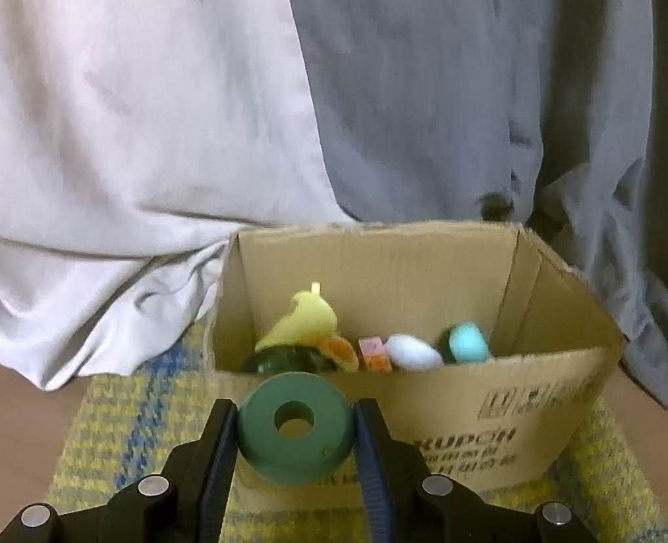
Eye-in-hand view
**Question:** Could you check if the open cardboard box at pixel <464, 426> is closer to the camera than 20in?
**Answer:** Yes.

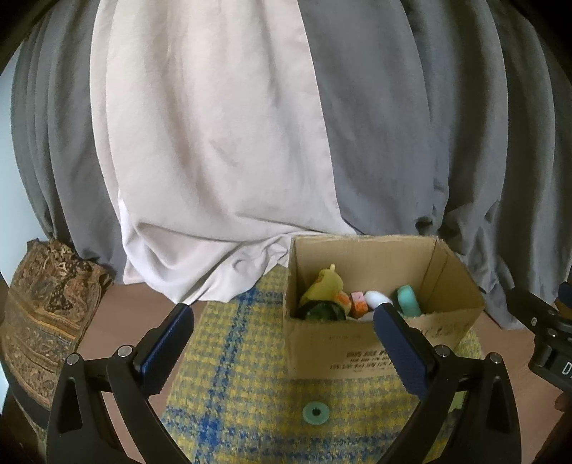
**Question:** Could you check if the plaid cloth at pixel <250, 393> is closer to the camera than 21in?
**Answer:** Yes.

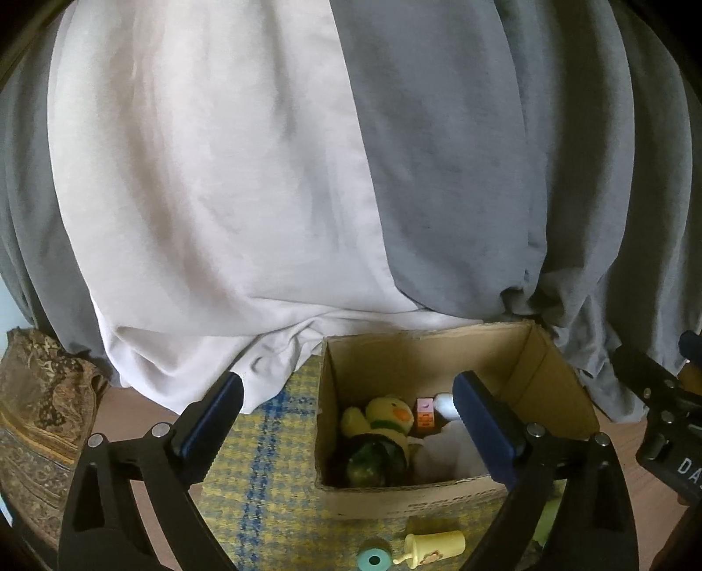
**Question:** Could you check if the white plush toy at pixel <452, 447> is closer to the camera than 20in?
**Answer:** Yes.

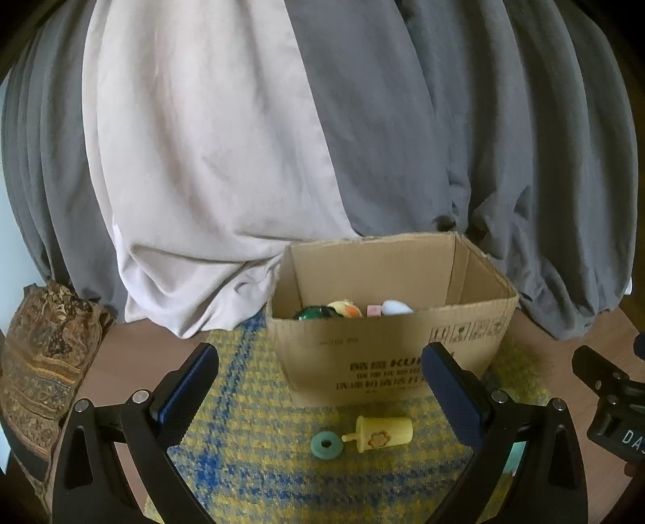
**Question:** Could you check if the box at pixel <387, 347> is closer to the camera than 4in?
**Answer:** No.

